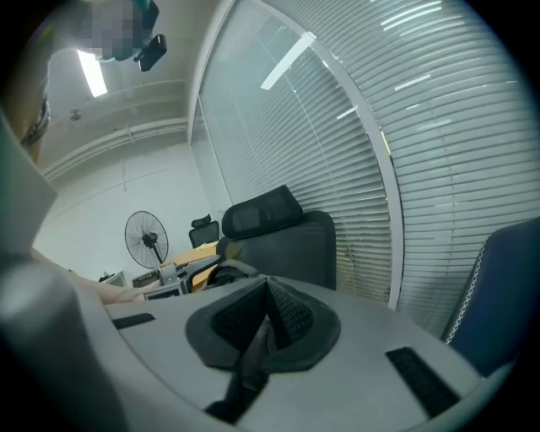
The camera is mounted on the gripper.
<question>What's the spatial distance between the point at (353, 121) and the point at (372, 161)? (in centimetres) Tell me briefly.</question>
<answer>approx 13 cm</answer>
<question>Tell me whether the point at (267, 163) is closer to the camera than the point at (353, 121). (Y/N)</question>
<answer>N</answer>
<question>Report the depth value at the point at (273, 146). (in centimetres) Answer in a sentence.</question>
<answer>The point at (273, 146) sits about 54 cm away.</answer>
<question>What's the camera depth reading for the point at (255, 142)? (in centimetres) Tell me briefly.</question>
<answer>Estimated at 62 cm.</answer>
<question>How far into the scene is the point at (215, 202), counting from the camera? (in centimetres) Answer in a sentence.</question>
<answer>It's about 156 cm away.</answer>
